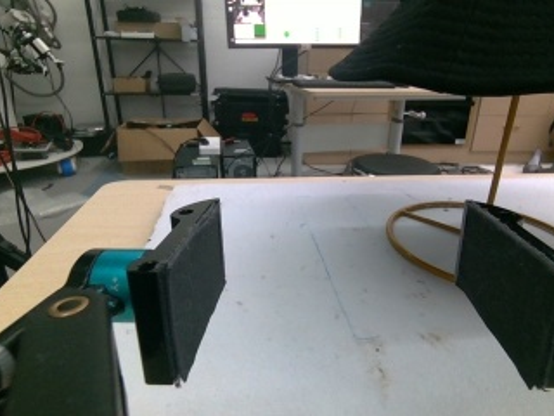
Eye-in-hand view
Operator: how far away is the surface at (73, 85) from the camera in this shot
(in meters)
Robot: The camera is 2.90 metres from the surface at (73, 85).
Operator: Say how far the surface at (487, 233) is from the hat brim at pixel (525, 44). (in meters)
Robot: Around 0.12 metres.
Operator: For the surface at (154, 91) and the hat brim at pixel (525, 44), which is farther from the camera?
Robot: That's the surface at (154, 91).
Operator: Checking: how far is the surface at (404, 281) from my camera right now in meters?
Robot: The camera is 0.25 metres from the surface at (404, 281).
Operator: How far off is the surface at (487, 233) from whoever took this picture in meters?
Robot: About 0.09 metres from the camera.
